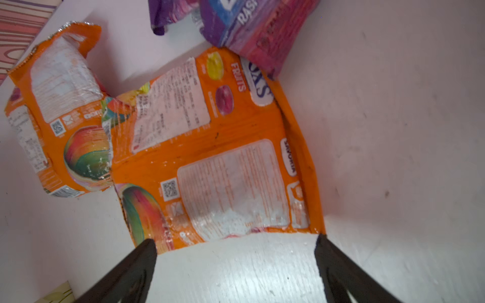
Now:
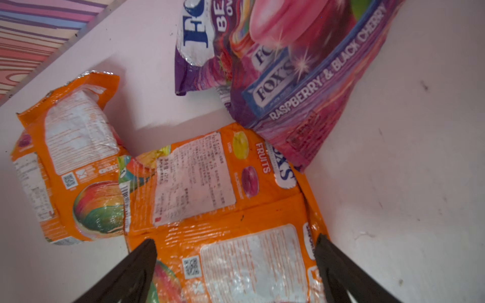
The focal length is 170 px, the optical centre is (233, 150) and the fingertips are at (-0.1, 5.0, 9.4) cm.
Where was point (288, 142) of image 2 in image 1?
[259, 45]
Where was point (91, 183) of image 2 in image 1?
[78, 128]
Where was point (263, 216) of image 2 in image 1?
[238, 133]
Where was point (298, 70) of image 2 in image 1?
out of view
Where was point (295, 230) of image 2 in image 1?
[272, 145]
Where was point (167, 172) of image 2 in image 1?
[147, 107]
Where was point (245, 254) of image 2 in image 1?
[221, 173]
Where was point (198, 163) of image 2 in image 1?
[173, 90]
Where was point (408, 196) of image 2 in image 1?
[394, 101]
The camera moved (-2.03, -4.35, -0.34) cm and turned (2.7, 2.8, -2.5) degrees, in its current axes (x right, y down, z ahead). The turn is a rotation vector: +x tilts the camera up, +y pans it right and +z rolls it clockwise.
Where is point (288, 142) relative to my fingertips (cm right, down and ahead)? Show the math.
Match in image 1: (259, 45)
Lens distortion: small
Without the rotation = (259, 45) rotated by (-2.7, -2.8, 2.5) degrees = (254, 57)
Disparity in y = 57 - 142 = -85 px
Pixels from centre = 57 - 150 = -93 px
Depth = (focal length × move down - pixels from centre × move ahead) / disparity = (170 × (-4.35) - (-93) × (-0.34)) / (-85) = (-739.5 - 31.62) / (-85) = -771.12 / (-85) = 9.1 cm
Right of the camera = (x - centre x) × depth / focal length = (288 - 233) × 9.1 / 170 = 2.9 cm
Down from the camera = (y - centre y) × depth / focal length = (142 - 150) × 9.1 / 170 = -0.4 cm
Offset = (right, down, depth) - fingertips = (2.9, -0.4, 9.1) - (-0.1, 5.0, 9.4) = (3.0, -5.4, -0.3) cm
Is that point where the fingertips would close? no
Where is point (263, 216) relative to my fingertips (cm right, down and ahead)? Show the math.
Match in image 1: (238, 133)
Lens distortion: small, but non-square pixels can throw off triangulation
Estimated depth ≈ 10.6 cm
Right of the camera ≈ 1.9 cm
Down from the camera ≈ 3.8 cm
Offset = (right, down, depth) - fingertips = (1.9, 3.8, 10.6) - (-0.1, 5.0, 9.4) = (2.0, -1.2, 1.2) cm
Is that point where the fingertips would close? no
